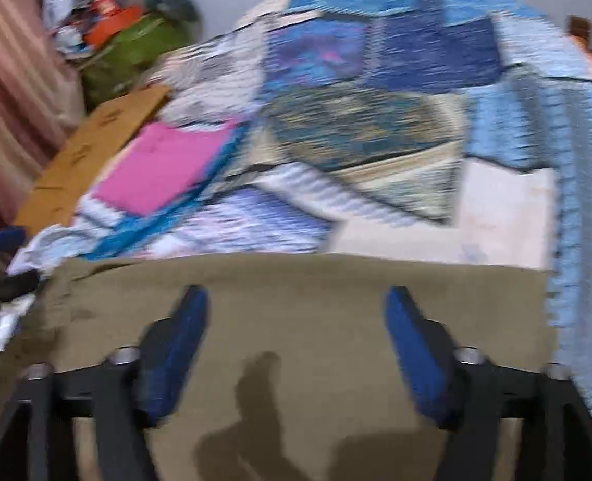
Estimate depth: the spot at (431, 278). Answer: Depth: 0.176 meters.
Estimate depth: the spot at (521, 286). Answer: Depth: 0.168 meters.
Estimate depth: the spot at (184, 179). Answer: Depth: 0.408 meters.
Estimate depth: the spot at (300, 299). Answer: Depth: 0.175 meters.
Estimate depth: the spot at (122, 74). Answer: Depth: 1.219 meters.
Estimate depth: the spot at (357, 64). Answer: Depth: 0.437 meters.
